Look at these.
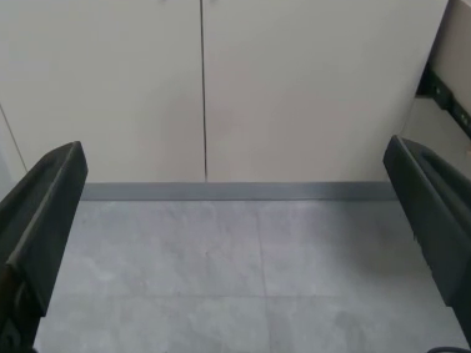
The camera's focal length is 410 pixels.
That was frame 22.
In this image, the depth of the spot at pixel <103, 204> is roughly one hundred four centimetres.
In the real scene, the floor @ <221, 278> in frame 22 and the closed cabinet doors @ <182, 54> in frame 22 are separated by forty-eight centimetres, point to point.
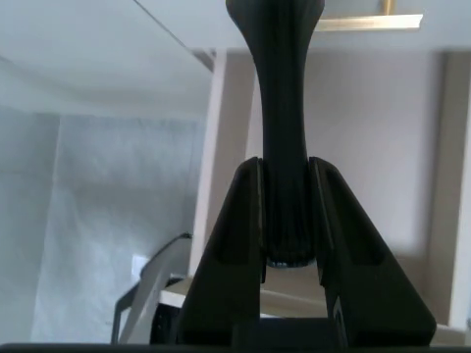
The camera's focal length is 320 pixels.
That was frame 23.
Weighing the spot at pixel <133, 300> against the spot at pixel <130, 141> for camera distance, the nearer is the spot at pixel <133, 300>.
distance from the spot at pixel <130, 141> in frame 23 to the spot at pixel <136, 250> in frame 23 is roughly thirty-nine centimetres
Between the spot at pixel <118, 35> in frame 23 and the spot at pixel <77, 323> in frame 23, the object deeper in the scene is the spot at pixel <77, 323> in frame 23.
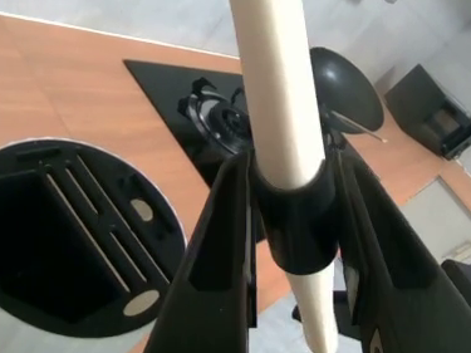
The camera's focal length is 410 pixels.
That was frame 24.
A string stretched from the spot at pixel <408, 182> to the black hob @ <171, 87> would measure eighty-eight centimetres.
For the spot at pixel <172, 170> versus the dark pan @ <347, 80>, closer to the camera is the spot at pixel <172, 170>.
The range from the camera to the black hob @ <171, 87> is eighty-five centimetres.
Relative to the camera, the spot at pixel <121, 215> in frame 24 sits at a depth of twenty-eight centimetres.
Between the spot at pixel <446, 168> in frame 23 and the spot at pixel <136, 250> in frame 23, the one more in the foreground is the spot at pixel <446, 168> in frame 23.
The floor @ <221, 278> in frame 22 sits eighty-eight centimetres from the camera.
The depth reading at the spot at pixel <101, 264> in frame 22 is eighty-eight centimetres.
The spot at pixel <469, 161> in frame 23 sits thirty-seven centimetres from the camera.
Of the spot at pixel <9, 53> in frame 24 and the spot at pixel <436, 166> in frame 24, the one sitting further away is the spot at pixel <436, 166> in frame 24.
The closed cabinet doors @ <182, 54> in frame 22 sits seventy-three centimetres from the camera.
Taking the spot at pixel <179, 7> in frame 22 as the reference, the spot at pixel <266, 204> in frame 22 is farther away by thirty-nine centimetres.
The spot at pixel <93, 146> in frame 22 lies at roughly eighty-six centimetres from the camera.
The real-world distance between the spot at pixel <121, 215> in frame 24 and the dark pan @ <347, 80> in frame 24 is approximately one hundred seven centimetres.
